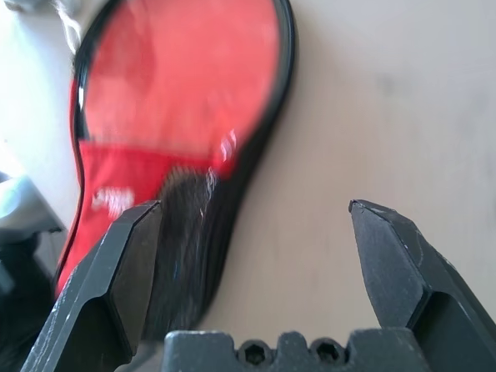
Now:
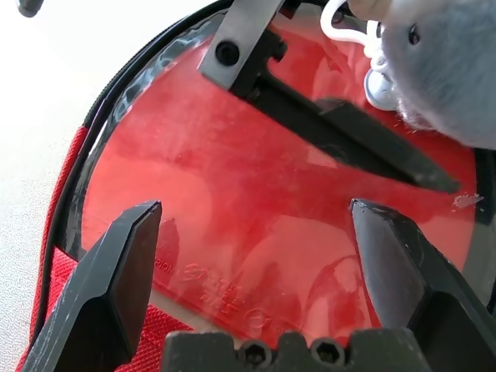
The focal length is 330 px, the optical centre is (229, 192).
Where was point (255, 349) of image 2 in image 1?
on the gripper
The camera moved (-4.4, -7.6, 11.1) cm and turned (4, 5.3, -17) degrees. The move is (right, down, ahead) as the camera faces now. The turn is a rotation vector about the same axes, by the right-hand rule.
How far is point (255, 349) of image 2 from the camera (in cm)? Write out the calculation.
In image 1: it moves with the camera, so can't triangulate
Depth: about 6.1 cm
